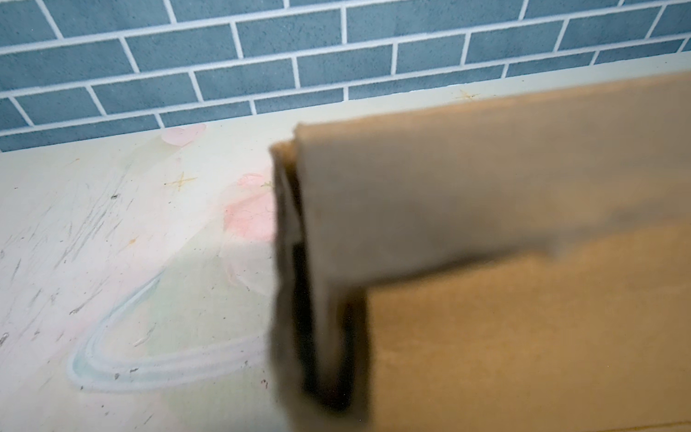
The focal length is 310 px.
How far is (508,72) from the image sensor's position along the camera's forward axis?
1.489ft

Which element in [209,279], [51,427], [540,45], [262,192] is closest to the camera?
[51,427]

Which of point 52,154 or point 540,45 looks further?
point 540,45

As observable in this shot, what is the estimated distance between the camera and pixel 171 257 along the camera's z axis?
0.227 metres

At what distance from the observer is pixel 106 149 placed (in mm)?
349

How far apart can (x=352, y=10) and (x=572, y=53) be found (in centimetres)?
31.0

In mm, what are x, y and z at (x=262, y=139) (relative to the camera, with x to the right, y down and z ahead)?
(-95, -78, 345)

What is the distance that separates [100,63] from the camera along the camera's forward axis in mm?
358

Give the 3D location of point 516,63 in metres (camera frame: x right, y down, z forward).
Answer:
(0.229, -0.190, 0.449)

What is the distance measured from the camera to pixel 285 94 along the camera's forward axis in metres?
0.419

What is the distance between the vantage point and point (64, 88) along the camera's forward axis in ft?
1.203

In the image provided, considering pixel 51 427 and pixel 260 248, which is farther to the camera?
pixel 260 248

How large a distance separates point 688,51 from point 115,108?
0.740 meters

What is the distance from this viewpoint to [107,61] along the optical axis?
0.358 m

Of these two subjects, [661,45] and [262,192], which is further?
[661,45]

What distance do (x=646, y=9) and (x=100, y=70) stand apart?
2.232 ft

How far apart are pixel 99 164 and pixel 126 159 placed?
0.029 meters

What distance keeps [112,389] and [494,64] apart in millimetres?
516

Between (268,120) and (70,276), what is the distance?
0.242 m

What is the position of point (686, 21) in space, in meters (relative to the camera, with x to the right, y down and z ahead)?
(0.444, -0.237, 0.456)

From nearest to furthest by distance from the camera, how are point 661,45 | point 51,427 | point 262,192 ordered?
point 51,427 → point 262,192 → point 661,45

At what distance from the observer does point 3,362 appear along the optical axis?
0.566 ft

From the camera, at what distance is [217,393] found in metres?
0.156
